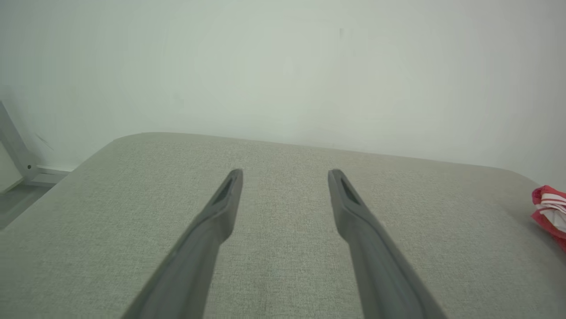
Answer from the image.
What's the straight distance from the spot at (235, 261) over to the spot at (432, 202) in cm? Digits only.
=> 32.7
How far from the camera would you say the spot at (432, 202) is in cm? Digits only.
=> 35.3
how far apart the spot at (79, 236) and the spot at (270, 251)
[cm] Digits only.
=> 21.6
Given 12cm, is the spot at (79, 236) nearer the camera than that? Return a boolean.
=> false
